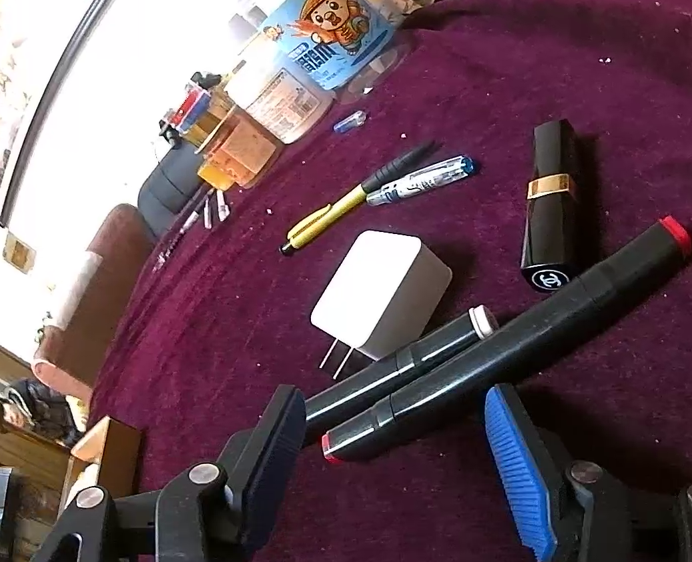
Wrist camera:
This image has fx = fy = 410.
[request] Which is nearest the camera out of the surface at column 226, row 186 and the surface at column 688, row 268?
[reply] surface at column 688, row 268
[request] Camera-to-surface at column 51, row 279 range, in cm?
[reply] 217.9
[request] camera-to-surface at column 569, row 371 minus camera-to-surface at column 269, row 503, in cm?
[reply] 2.7
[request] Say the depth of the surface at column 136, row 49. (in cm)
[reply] 140.6
